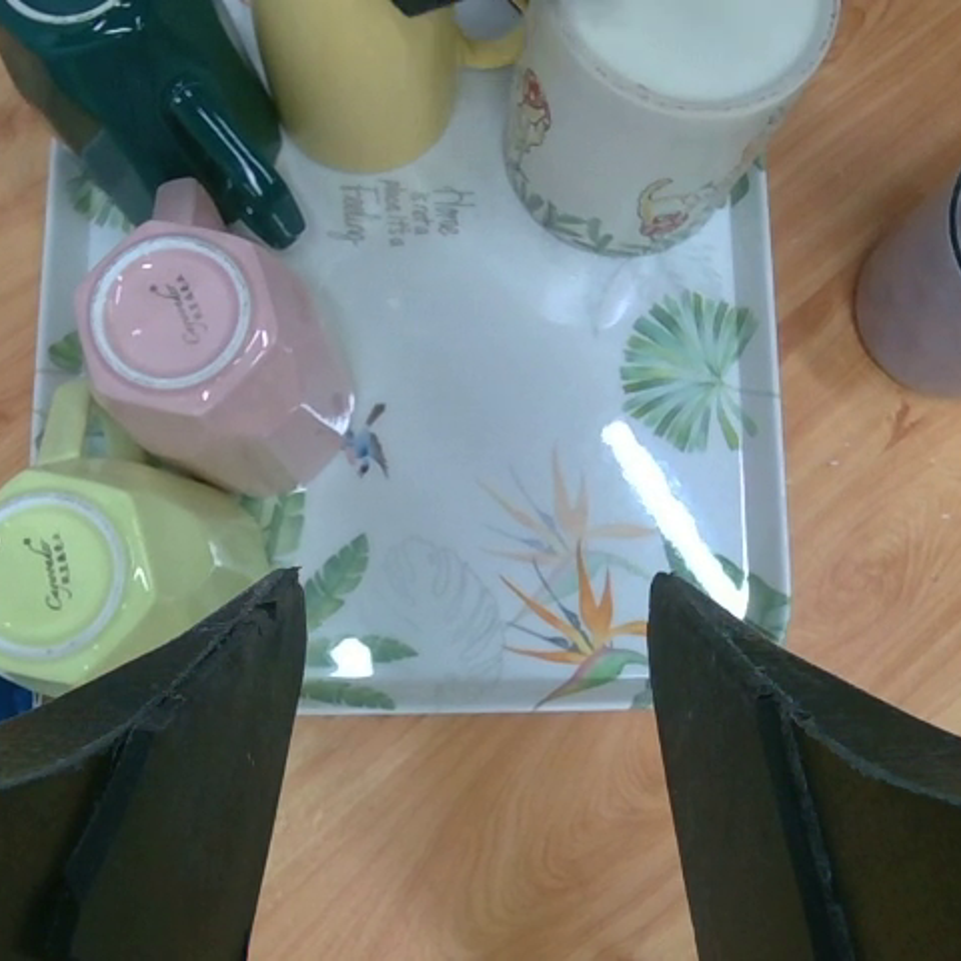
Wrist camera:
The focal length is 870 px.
If you push the yellow-green mug at pixel (103,551) sideways from its right side, as seen from the camera, does it move away from the gripper or toward the gripper?
A: toward the gripper B: away from the gripper
B: away from the gripper
Should an alarm that triggers when the pink mug at pixel (215,369) is left of the gripper in the camera view stay silent?
A: yes B: no
B: no
Which of the pink mug at pixel (215,369) or the yellow-green mug at pixel (103,551) has the larger y coordinate if y increases downward in the image?
A: the pink mug B: the yellow-green mug
B: the yellow-green mug
